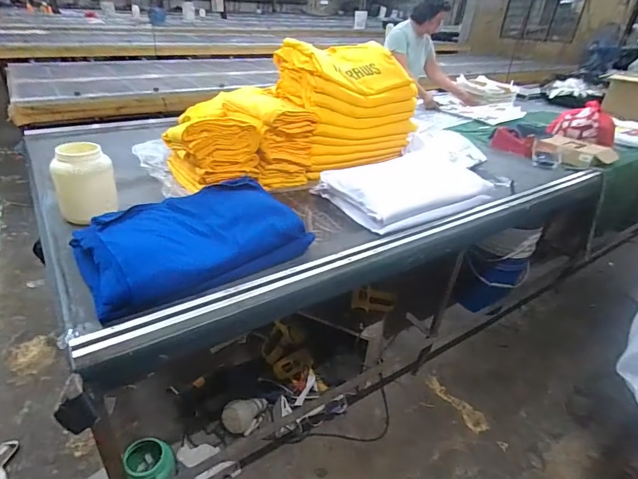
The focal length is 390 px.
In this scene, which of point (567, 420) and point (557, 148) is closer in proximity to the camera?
point (567, 420)

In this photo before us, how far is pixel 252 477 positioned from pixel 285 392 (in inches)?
12.13

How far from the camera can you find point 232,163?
135.9 centimetres

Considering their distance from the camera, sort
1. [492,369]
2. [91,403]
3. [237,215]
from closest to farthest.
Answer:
[91,403]
[237,215]
[492,369]

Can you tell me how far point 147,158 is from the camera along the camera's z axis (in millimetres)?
1499

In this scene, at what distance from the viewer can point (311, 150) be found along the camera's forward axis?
4.995 feet

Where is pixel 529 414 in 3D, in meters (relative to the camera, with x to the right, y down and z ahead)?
(0.888, 0.743, 1.707)

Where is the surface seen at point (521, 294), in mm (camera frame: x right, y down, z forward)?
(1136, 308, 2259)

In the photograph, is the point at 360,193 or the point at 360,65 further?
the point at 360,65

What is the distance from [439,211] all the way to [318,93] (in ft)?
2.070

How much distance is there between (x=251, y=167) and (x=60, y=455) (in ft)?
3.958

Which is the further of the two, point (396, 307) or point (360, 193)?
point (396, 307)

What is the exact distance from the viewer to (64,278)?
922 mm

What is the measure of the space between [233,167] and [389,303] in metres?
0.856

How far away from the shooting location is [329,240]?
1.199 metres

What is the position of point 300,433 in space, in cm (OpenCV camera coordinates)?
(-7.2, 71.9, 144.4)

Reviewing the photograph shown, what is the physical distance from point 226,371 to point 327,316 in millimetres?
501

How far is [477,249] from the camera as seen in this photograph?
1940 mm

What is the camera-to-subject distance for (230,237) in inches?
39.00

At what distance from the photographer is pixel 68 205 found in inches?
42.76

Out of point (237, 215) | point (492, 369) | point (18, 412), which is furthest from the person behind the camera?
point (492, 369)

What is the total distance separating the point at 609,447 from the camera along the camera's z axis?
1.543 m

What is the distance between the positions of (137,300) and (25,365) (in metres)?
1.216
